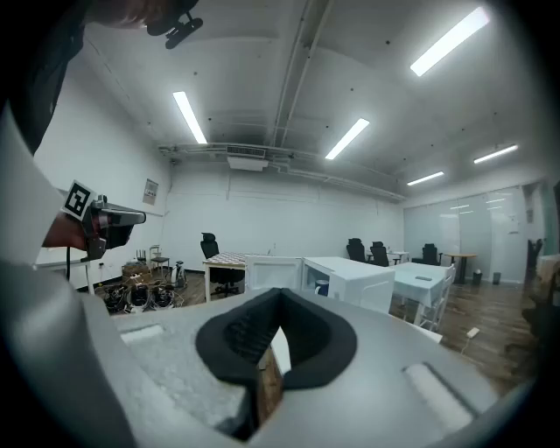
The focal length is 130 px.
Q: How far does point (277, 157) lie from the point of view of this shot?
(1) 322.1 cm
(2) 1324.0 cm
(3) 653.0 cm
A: 1
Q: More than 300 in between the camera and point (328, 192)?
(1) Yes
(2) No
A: 2
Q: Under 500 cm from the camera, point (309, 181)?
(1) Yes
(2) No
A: 1
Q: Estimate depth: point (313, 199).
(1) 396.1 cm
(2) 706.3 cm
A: 1
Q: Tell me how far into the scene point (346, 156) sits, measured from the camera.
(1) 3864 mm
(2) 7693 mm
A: 1
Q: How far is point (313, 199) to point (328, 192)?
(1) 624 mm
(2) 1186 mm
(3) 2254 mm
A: 1
